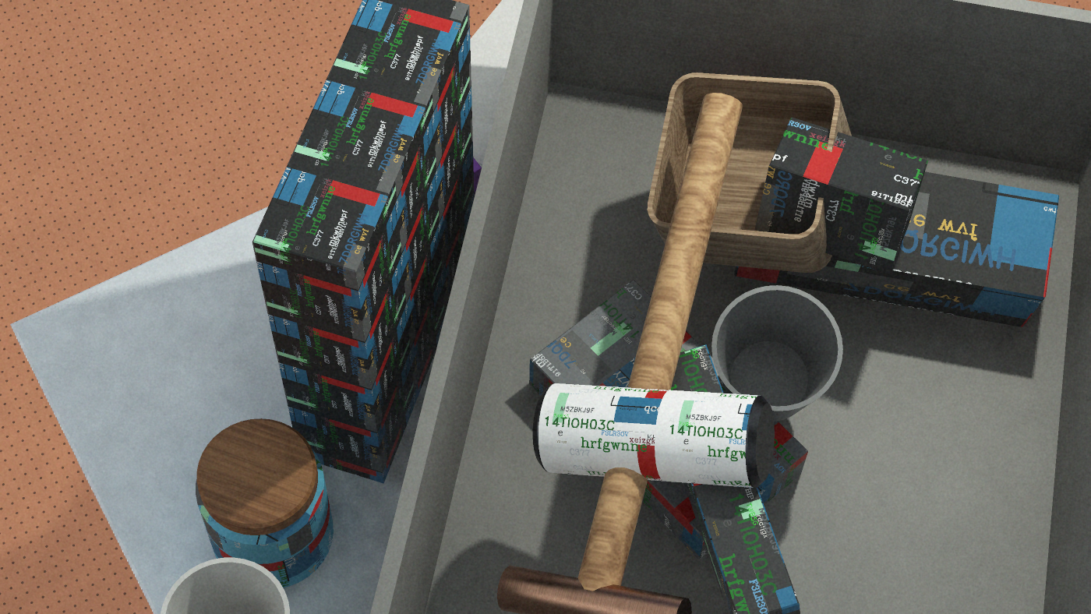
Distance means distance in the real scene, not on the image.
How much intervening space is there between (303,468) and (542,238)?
27.9 cm

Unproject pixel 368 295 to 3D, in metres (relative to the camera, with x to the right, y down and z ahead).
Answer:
(-0.097, -0.006, 1.114)

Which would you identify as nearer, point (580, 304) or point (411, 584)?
point (411, 584)

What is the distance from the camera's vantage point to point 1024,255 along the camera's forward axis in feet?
4.304

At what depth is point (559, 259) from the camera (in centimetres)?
139.3

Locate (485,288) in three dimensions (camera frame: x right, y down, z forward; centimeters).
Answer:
(-3.8, -1.2, 128.0)

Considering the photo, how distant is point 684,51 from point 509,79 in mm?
186

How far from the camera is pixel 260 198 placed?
212.6 centimetres

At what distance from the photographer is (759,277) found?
138.1cm

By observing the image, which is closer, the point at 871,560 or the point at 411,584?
the point at 411,584

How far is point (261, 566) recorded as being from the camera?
1.189m

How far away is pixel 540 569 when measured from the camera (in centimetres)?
128.5

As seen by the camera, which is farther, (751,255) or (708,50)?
(708,50)

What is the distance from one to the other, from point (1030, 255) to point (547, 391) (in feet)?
1.126

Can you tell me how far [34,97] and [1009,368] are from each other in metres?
1.218

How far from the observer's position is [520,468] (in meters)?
1.318

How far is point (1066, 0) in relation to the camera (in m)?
2.267
